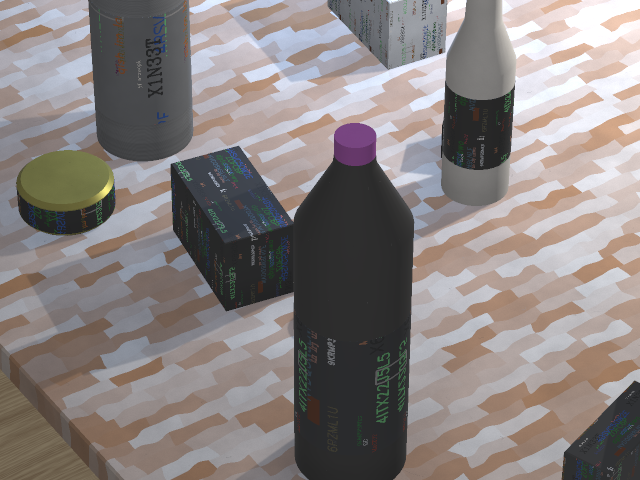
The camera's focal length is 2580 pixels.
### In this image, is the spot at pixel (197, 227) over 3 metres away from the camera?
no

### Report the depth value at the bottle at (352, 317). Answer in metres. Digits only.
1.88

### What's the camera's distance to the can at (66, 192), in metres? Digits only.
2.22

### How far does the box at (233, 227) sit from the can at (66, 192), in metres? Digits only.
0.18

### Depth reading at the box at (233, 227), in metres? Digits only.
2.13

